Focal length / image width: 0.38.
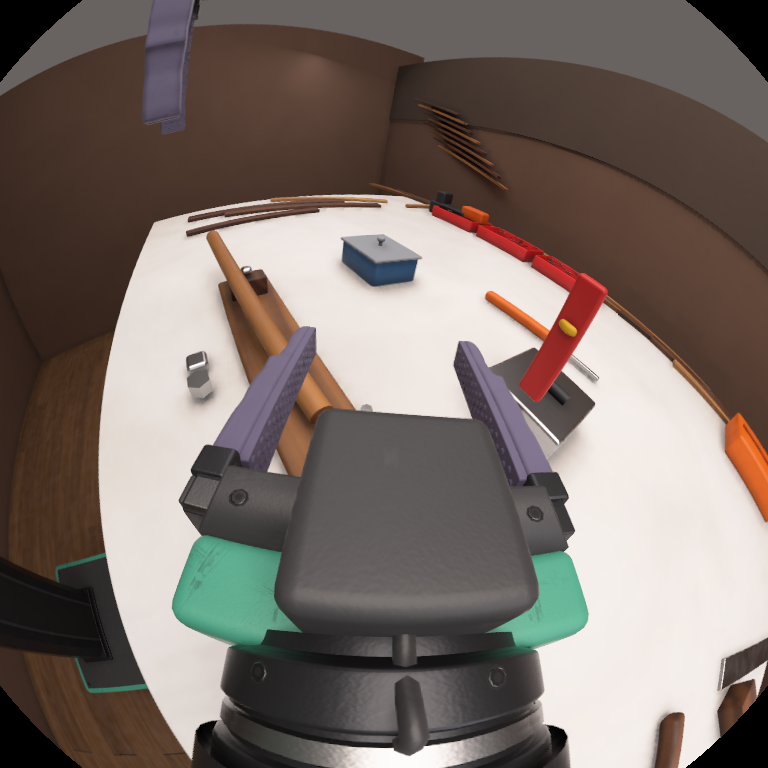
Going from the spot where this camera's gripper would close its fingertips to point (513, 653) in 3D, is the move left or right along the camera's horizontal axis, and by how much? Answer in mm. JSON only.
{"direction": "right", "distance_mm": 18}

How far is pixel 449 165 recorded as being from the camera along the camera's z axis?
131.7cm

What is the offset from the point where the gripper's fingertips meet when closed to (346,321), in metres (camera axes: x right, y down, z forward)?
(-0.057, -0.070, 0.257)

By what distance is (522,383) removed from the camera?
26.7cm

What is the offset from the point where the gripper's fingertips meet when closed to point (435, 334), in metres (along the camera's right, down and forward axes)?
(0.076, -0.053, 0.268)

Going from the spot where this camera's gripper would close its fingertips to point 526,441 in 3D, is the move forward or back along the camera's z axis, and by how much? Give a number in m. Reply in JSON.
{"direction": "back", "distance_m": 0.073}

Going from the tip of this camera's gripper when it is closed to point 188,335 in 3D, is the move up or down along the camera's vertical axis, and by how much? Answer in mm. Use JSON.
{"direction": "up", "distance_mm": 48}

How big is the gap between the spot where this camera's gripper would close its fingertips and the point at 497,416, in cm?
8.1

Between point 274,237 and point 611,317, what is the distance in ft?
3.21

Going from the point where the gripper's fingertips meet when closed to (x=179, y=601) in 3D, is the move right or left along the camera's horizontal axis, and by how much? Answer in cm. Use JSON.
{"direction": "left", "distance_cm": 3.8}

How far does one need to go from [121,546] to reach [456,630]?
0.29 m

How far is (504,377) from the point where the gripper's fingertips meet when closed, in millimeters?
196

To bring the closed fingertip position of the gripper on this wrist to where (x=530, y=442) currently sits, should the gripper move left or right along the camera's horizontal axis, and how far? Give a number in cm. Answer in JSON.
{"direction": "right", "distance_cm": 5.0}

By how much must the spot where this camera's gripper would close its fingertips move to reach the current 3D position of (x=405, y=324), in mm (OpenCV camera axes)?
(31, -69, 274)

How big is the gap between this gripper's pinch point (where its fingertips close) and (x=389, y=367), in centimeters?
20.0

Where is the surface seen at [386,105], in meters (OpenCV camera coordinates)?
(0.017, -1.921, 1.385)

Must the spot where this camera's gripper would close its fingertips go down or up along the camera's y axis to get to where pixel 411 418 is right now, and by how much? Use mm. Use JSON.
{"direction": "down", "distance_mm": 28}

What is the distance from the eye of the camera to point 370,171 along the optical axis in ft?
5.72

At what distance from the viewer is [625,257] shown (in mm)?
798

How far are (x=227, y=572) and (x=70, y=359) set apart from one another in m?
2.34
